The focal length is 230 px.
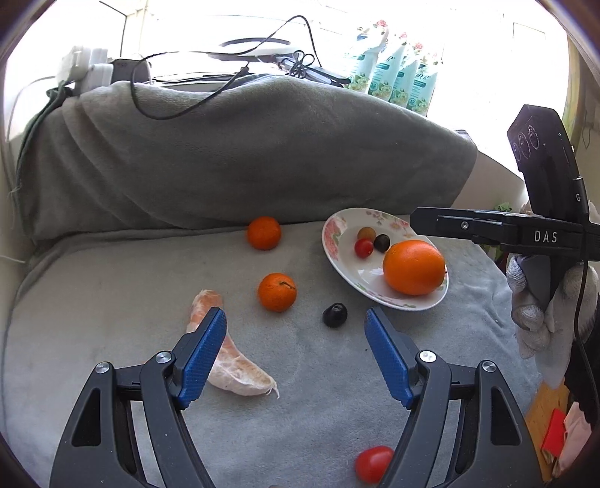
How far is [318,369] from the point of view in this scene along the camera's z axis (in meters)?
0.181

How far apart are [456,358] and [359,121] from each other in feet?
1.007

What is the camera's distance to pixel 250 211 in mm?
290

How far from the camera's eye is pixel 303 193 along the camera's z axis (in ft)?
0.996

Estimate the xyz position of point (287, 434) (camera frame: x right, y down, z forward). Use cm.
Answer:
(-0.6, 13.9, 13.3)

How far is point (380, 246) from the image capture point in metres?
0.303

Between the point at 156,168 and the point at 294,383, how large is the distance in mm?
248

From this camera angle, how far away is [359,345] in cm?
20.3

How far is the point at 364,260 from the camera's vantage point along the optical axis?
289 millimetres

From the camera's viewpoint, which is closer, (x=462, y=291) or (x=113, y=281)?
(x=113, y=281)

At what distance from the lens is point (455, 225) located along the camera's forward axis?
4.53 inches

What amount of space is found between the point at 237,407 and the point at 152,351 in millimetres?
89

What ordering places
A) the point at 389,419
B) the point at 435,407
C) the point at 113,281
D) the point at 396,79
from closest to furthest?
the point at 435,407 < the point at 389,419 < the point at 113,281 < the point at 396,79

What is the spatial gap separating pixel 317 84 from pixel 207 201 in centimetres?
19.1

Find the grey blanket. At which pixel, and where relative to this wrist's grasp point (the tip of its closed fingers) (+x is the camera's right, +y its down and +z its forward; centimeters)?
[112, 293], offset (-19.9, 1.2, 5.9)

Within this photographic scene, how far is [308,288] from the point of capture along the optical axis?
0.248 m

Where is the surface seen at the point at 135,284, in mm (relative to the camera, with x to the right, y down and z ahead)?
(-174, 38, 206)

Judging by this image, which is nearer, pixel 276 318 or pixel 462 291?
pixel 276 318
